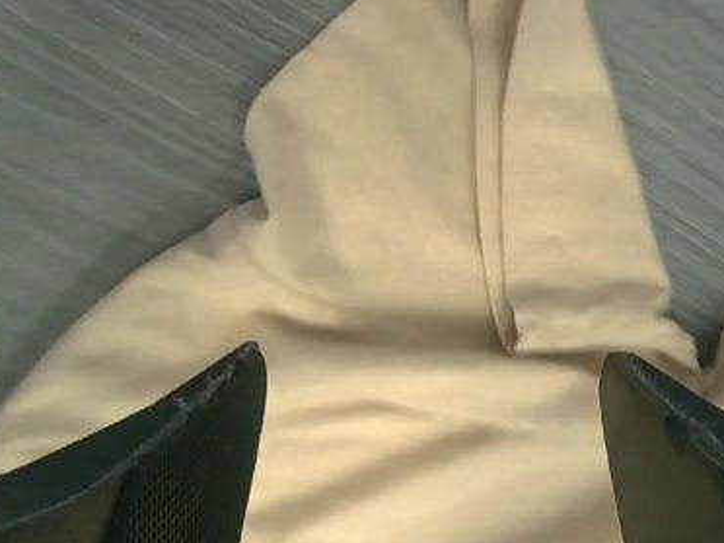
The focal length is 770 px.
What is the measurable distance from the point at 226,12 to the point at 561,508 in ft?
0.769

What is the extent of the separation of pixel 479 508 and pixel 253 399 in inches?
7.86

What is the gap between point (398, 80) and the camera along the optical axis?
0.249 meters

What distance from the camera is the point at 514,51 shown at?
0.795 ft

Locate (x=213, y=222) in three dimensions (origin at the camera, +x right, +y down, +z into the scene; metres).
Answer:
(-0.048, -0.016, 0.260)

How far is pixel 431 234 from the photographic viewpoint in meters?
0.269

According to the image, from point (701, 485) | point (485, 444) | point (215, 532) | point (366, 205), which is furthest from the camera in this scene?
point (485, 444)

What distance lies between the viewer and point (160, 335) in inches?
10.64

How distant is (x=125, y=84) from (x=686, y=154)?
0.631 feet

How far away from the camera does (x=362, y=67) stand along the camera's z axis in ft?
0.808

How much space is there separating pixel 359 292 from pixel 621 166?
10.3 centimetres

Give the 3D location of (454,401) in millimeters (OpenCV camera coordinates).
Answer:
(35, 49, 289)

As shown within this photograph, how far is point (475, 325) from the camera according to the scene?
0.283m

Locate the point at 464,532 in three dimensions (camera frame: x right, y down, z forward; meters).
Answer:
(0.043, 0.109, 0.318)

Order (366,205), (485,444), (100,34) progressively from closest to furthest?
1. (100,34)
2. (366,205)
3. (485,444)

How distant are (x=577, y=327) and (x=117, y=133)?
0.173 metres

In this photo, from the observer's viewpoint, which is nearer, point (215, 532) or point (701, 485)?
point (701, 485)

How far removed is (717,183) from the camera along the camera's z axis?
27.3cm

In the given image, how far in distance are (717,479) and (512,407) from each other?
0.213 meters

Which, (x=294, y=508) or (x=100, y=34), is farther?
(x=294, y=508)

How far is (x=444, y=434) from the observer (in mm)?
299

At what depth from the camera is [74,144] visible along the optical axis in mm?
248
